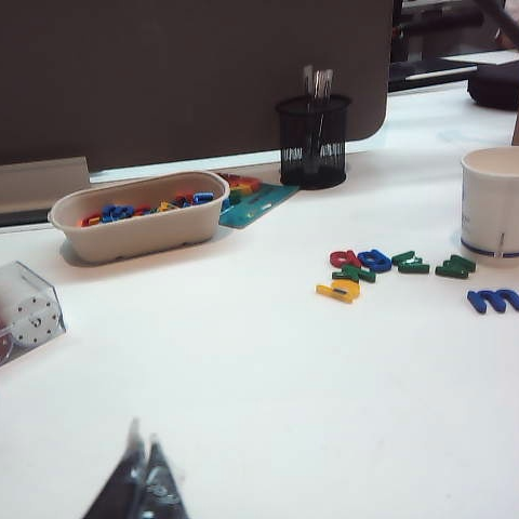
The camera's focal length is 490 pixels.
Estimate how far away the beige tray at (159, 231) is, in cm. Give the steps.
Real span ≈ 15.9 cm
Edge pixels: (63, 231), (221, 202)
Span in pixels = √((221 − 63)² + (231 − 202)²) = 161 px
Depth = focal length × real span ÷ span in pixels = 490 × 15.9 ÷ 161 = 48.4 cm
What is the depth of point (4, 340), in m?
0.374
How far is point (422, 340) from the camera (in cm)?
34.8
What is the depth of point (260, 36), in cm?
63.7
